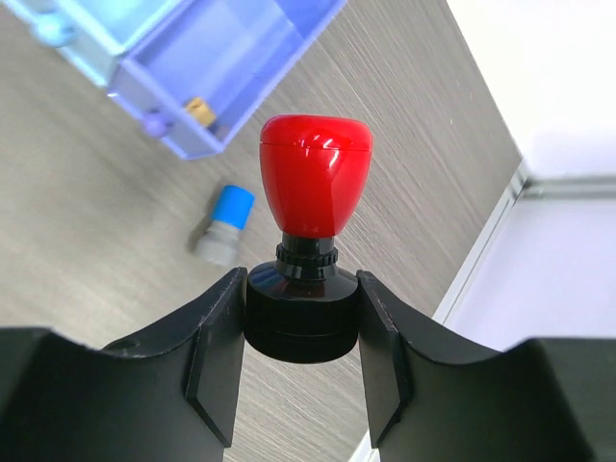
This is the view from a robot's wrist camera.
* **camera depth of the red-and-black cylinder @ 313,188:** 0.110 meters.
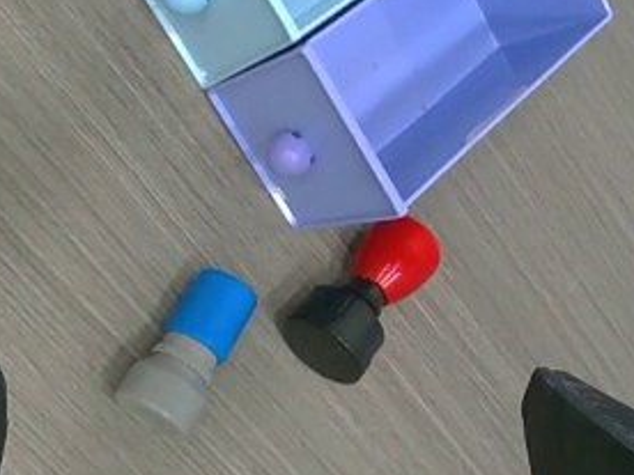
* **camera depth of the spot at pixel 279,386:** 0.393 meters.
